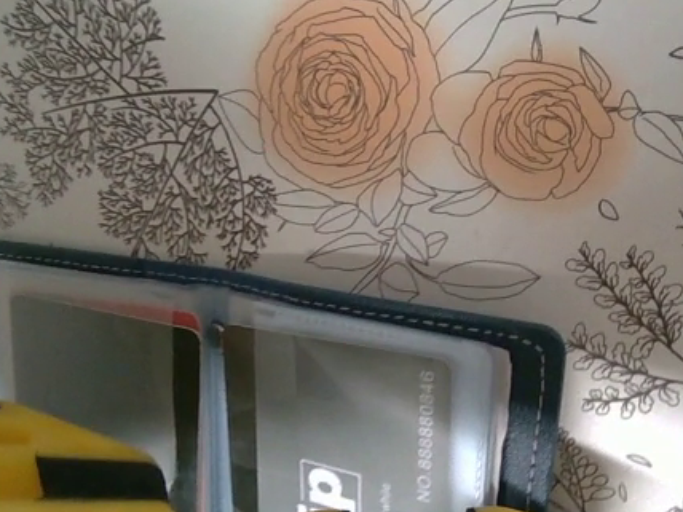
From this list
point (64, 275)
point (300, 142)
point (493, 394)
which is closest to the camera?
point (493, 394)

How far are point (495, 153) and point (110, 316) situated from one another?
0.096m

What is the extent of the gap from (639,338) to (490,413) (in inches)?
1.28

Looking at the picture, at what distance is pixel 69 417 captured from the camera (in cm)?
16.2

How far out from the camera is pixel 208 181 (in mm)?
147

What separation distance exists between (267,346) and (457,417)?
0.043 metres

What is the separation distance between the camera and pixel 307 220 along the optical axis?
0.139m

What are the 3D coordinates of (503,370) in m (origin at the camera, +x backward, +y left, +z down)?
(-0.114, -0.030, 0.022)

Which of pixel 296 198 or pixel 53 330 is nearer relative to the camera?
pixel 296 198

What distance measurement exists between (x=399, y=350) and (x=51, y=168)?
0.337ft

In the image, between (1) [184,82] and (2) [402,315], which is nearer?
(2) [402,315]

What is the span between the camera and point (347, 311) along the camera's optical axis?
0.128 meters

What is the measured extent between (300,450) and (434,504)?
1.21 inches

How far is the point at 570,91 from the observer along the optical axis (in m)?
0.115

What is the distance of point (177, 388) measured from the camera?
144 millimetres

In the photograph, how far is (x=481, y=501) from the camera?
0.116 meters

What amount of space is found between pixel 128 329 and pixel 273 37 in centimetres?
7.4

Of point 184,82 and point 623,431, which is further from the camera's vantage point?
point 184,82

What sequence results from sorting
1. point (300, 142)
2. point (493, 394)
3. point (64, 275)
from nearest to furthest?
point (493, 394), point (300, 142), point (64, 275)

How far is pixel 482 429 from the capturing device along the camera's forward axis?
115mm

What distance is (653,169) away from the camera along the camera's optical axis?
11.0cm

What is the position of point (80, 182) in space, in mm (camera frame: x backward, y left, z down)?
(-162, 64, -18)

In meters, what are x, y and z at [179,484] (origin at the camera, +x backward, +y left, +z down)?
(-0.147, 0.038, 0.054)
